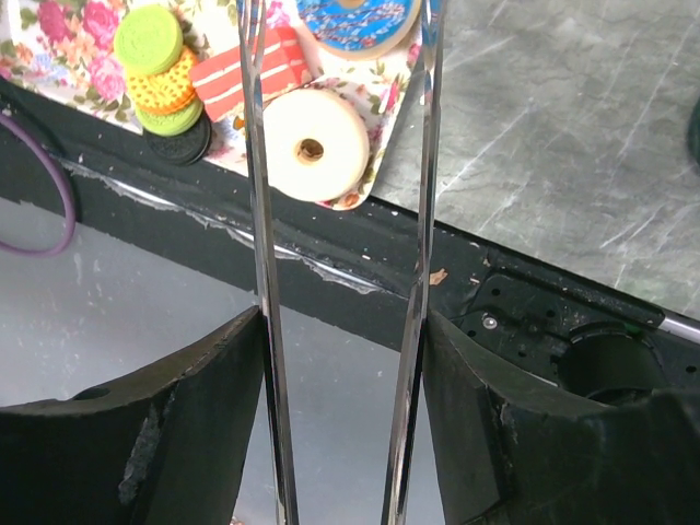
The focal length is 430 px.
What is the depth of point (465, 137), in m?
0.266
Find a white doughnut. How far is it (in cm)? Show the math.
Pixel: (317, 141)
Edge pixels: (313, 89), (322, 200)
Size in pixels = √((322 − 313)² + (200 − 89)²) = 111 px
True size ≈ 6.6 cm
Distance = focal length × true size ÷ size in pixels = 430 × 6.6 ÷ 111 = 25.6 cm
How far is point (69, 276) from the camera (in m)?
0.413
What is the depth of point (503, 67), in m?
0.243
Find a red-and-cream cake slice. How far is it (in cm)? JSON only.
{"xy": [214, 77], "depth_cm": 25.6}
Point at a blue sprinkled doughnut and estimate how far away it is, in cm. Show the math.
Pixel: (356, 30)
Edge pixels: (308, 30), (409, 30)
Size in pixels = 409 − 308 = 101 px
True size ≈ 5.3 cm
Distance = focal length × true size ÷ size in pixels = 430 × 5.3 ÷ 101 = 22.6 cm
